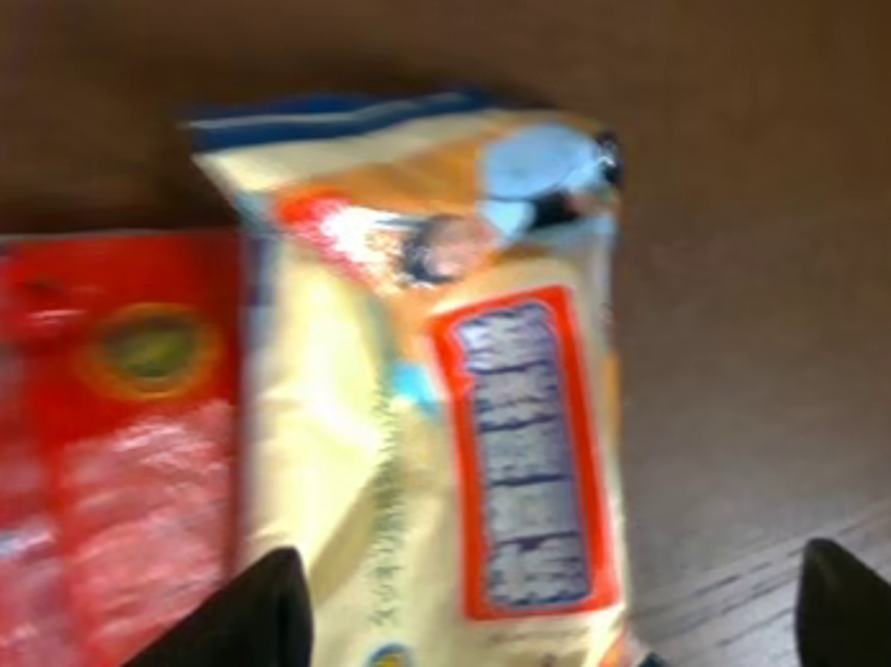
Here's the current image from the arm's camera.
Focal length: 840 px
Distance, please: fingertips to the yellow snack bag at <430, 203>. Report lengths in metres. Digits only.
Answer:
0.130
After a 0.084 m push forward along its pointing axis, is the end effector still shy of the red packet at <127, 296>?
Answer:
yep
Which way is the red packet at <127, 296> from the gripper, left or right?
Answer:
left
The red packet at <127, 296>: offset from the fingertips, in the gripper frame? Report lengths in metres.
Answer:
0.111 left, then 0.022 down, then 0.121 forward
